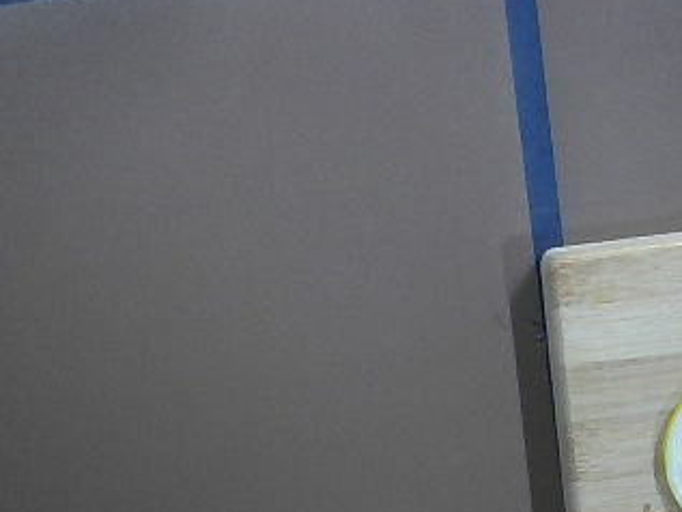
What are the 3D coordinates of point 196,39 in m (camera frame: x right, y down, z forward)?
(-0.046, -0.069, 0.322)

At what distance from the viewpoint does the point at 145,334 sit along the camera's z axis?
1.085 feet

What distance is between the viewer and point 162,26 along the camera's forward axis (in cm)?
32.2

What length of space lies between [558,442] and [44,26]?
212 millimetres

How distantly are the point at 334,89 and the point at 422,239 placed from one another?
0.056 meters

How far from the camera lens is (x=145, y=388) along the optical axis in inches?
13.07

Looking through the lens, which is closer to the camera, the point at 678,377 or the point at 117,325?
the point at 678,377

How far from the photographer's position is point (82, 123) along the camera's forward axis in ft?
1.070

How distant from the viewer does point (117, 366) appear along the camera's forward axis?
0.332 meters

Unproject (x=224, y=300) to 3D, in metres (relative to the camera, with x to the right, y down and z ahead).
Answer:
(-0.038, 0.015, 0.329)

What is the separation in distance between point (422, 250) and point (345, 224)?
0.026 meters

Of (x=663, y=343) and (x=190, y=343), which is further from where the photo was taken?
(x=190, y=343)

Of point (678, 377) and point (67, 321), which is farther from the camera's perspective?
point (67, 321)

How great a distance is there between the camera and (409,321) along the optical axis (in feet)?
1.070

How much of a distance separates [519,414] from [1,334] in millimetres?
173

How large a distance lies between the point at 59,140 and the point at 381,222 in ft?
0.351

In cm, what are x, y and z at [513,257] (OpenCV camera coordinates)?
(5.6, 0.0, 32.3)

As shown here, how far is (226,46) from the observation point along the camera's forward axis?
0.322 metres

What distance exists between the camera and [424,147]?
32.1 cm

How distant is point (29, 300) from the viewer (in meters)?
0.332

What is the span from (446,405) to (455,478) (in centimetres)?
2.5
